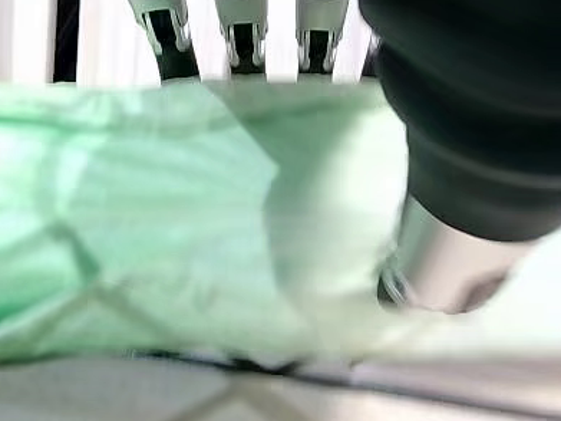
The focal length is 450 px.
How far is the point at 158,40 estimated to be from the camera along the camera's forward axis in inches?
5.21

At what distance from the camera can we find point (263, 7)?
13.5cm

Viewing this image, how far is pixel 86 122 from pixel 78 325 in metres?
0.058

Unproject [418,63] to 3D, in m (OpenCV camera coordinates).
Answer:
(0.018, -0.020, 0.060)

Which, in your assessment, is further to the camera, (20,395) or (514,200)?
(20,395)

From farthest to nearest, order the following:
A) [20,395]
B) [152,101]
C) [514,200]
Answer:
1. [152,101]
2. [20,395]
3. [514,200]

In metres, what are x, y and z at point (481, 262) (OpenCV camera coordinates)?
(0.036, 0.009, 0.082)

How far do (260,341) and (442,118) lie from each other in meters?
0.077

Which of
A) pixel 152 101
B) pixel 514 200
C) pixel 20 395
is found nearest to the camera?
pixel 514 200

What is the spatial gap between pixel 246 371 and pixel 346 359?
27mm

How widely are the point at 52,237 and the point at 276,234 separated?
0.203 ft

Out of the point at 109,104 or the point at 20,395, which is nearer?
the point at 20,395

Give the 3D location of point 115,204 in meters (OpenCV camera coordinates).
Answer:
(-0.046, -0.002, 0.127)

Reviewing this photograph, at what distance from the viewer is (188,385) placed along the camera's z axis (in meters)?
0.113

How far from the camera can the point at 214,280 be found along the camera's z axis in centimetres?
11.8

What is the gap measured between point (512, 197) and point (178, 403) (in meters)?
0.086

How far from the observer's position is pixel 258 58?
0.152m

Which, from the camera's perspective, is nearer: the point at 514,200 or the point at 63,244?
the point at 514,200

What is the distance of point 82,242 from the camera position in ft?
0.406

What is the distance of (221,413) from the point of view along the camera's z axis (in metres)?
0.107

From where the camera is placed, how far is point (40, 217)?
128 mm

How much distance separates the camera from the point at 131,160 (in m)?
0.129

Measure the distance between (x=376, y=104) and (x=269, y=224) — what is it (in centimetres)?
4.6
